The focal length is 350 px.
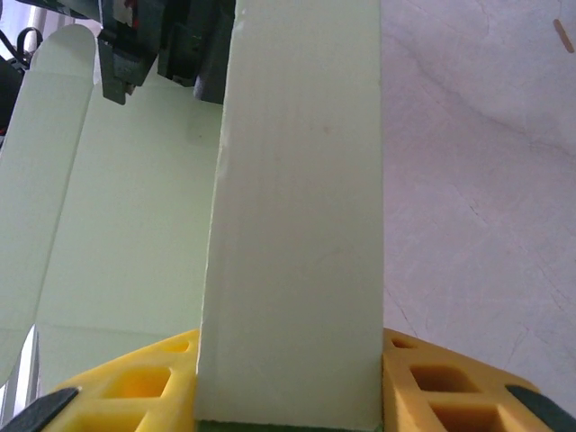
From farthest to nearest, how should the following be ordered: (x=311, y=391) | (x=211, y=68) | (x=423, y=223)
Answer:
(x=423, y=223), (x=211, y=68), (x=311, y=391)

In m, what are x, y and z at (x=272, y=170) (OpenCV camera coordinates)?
(-0.003, -0.010, 0.077)

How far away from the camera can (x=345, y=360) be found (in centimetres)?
7.0

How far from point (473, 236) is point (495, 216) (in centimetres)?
2.1

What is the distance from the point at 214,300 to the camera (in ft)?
0.23

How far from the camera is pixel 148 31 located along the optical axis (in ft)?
0.44

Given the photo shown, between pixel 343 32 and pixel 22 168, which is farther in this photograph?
pixel 22 168

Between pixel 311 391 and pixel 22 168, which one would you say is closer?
pixel 311 391

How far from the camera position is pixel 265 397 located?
0.07 m

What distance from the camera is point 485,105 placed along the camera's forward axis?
278 millimetres

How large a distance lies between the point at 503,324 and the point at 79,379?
225 millimetres

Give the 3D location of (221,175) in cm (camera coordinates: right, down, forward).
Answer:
(-1.3, -0.9, 7.6)

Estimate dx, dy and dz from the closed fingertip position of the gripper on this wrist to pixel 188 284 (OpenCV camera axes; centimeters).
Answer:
(-4.7, -0.3, 7.7)

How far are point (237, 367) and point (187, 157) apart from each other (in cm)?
13.4

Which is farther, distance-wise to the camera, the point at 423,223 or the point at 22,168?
the point at 423,223

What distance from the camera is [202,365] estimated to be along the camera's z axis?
67mm

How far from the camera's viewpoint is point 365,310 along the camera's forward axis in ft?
0.24

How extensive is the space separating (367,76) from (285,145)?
27mm

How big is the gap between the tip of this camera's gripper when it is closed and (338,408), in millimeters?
26

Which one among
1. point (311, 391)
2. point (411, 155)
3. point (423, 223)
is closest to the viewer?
point (311, 391)

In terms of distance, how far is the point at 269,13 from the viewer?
0.09 m

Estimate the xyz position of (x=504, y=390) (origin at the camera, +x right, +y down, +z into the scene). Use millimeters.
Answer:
(38, 30, 60)

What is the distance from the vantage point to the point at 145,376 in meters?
0.07

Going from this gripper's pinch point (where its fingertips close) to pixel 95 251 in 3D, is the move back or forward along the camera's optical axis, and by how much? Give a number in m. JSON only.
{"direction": "forward", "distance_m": 0.077}

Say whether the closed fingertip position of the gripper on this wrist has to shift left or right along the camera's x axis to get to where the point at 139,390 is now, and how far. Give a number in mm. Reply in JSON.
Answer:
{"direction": "left", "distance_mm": 31}

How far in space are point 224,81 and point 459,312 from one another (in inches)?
7.55

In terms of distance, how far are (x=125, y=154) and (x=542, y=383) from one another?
255mm
